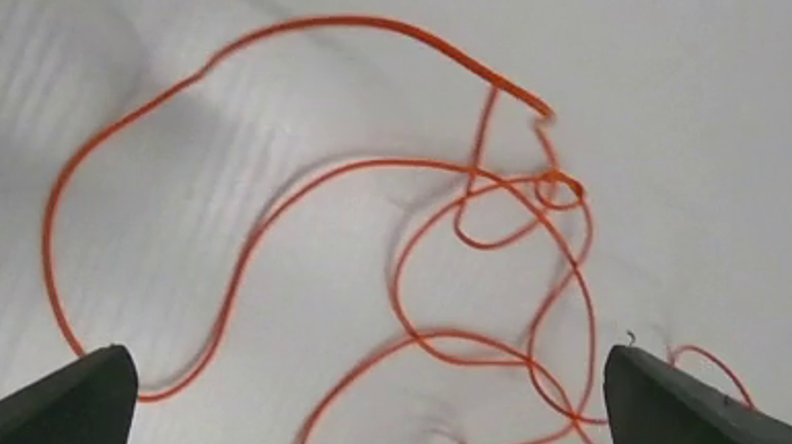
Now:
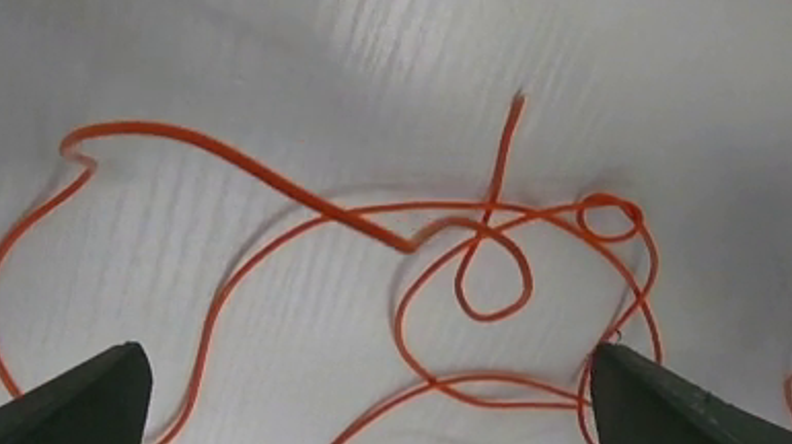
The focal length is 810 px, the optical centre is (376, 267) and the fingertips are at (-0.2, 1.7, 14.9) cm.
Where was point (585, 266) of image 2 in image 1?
[535, 236]
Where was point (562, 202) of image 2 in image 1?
[524, 175]
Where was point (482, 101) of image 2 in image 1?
[472, 79]
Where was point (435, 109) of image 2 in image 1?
[438, 82]
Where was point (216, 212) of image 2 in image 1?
[262, 154]
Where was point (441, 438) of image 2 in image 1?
[415, 395]
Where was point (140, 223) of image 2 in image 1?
[200, 155]
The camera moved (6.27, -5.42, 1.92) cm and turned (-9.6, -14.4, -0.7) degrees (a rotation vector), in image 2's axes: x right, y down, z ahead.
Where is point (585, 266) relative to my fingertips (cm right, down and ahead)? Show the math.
Same point in image 1: (535, 236)
Lens distortion: small
Without the rotation = (535, 236) rotated by (9.6, 14.4, 0.7) degrees = (771, 92)
Shift in x = 771 − 585 = 186 px
Pixels from centre = 771 − 376 = 395 px
Depth = (focal length × move right − pixels from centre × move ahead) ÷ shift = (810 × 6.27 − 395 × 1.92) ÷ 186 = (5078.7 − 758.4) ÷ 186 = 4320.3 ÷ 186 = 23.2 cm
Right of the camera = (x − centre x) × depth ÷ focal length = (585 − 376) × 23.2 ÷ 810 = 6.0 cm
Down from the camera = (y − centre y) × depth ÷ focal length = (266 − 267) × 23.2 ÷ 810 = 0.0 cm
From the fingertips = (right, down, depth) − fingertips = (6.0, 0.0, 23.2) − (-0.2, 1.7, 14.9) = (6.2, -1.7, 8.3) cm
Between the fingers? no
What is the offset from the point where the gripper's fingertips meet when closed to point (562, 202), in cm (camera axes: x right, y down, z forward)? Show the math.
Same point in image 1: (524, 175)
Lens distortion: small
Without the rotation = (524, 175) rotated by (9.6, 14.4, 0.7) degrees = (762, 22)
Shift in x = 762 − 562 = 200 px
Pixels from centre = 762 − 376 = 386 px
Depth = (focal length × move right − pixels from centre × move ahead) ÷ shift = (810 × 6.27 − 386 × 1.92) ÷ 200 = (5078.7 − 741.12) ÷ 200 = 4337.58 ÷ 200 = 21.7 cm
Right of the camera = (x − centre x) × depth ÷ focal length = (562 − 376) × 21.7 ÷ 810 = 5.0 cm
Down from the camera = (y − centre y) × depth ÷ focal length = (202 − 267) × 21.7 ÷ 810 = -1.7 cm
From the fingertips = (right, down, depth) − fingertips = (5.0, -1.7, 21.7) − (-0.2, 1.7, 14.9) = (5.2, -3.4, 6.8) cm
Between the fingers? no
